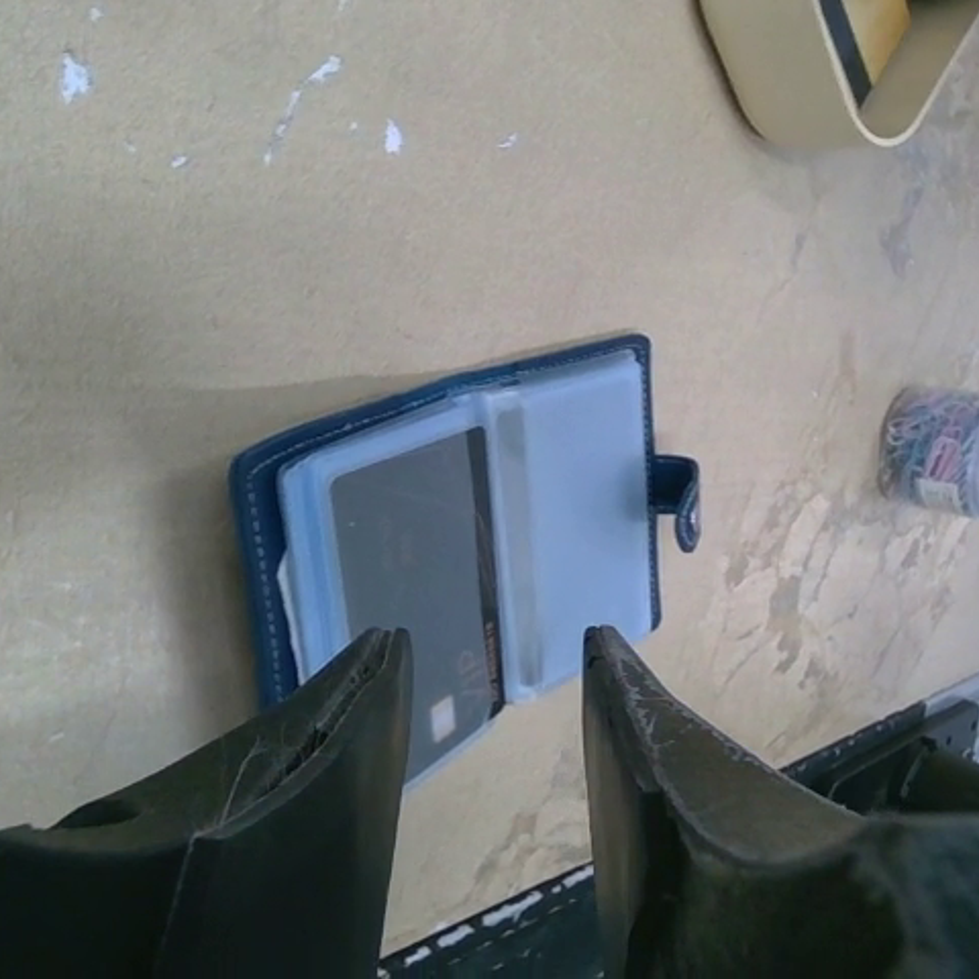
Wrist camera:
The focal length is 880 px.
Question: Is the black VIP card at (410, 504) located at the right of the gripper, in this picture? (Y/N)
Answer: N

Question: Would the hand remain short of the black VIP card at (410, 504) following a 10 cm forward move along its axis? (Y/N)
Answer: N

